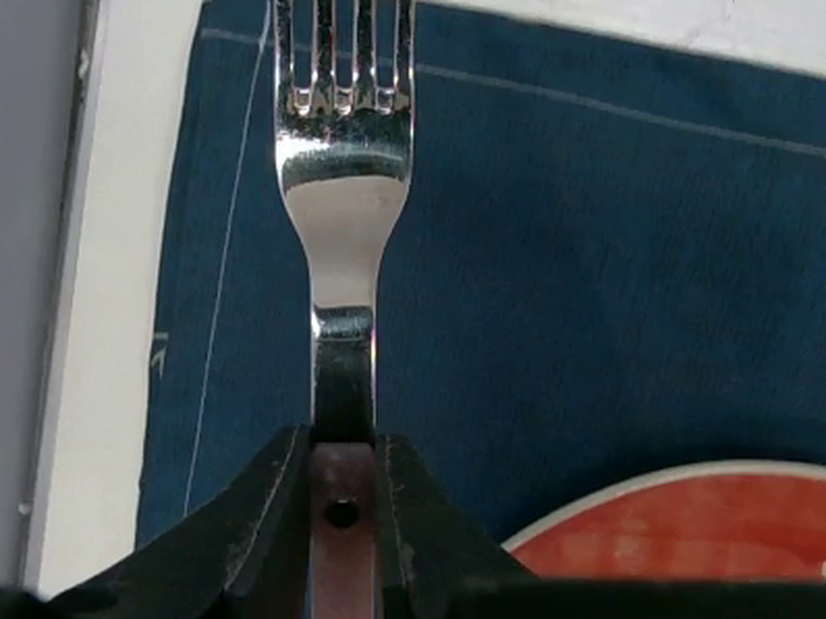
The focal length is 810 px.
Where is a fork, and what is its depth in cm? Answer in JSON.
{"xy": [339, 133], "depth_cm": 13.5}
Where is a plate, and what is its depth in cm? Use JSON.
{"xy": [727, 520], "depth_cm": 23.2}
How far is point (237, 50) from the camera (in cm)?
26.0
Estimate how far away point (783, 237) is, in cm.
23.1
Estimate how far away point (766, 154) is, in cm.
22.8
